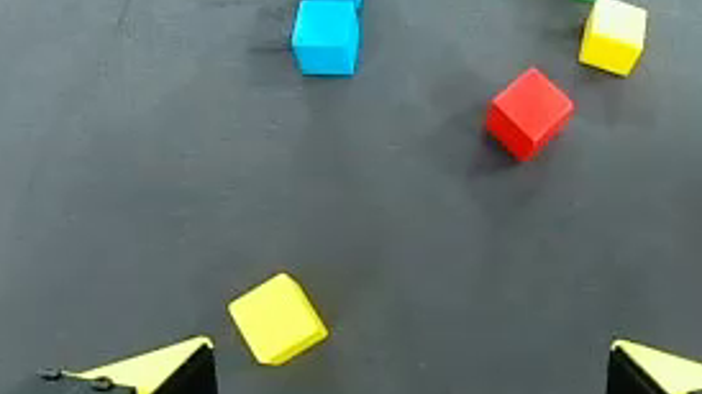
Q: Does the width of the blue cube at pixel (329,24) exceed 63 mm?
a. Yes
b. No
A: b
Q: What width must the gripper clear to close on the red cube at pixel (529,113)?
a. 39 mm
b. 11 mm
c. 21 mm
d. 72 mm
A: a
Q: What's the depth to the red cube at pixel (529,113)?
a. 258 mm
b. 155 mm
A: a
